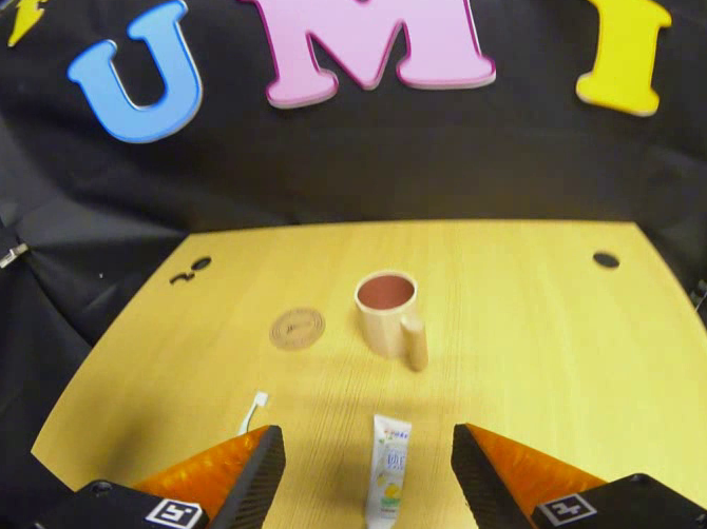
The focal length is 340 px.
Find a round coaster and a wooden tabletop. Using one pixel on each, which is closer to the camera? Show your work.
Round coaster: pixel (298, 328), depth ≈ 51.9 cm
Wooden tabletop: pixel (551, 387), depth ≈ 34.9 cm
Depths: 34.9 < 51.9
Closer to the camera: wooden tabletop
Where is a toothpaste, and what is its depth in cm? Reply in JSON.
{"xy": [387, 476], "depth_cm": 30.6}
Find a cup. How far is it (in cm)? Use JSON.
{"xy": [387, 311], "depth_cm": 39.0}
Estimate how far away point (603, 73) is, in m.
0.35
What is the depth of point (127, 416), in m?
0.41
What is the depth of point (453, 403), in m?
0.37
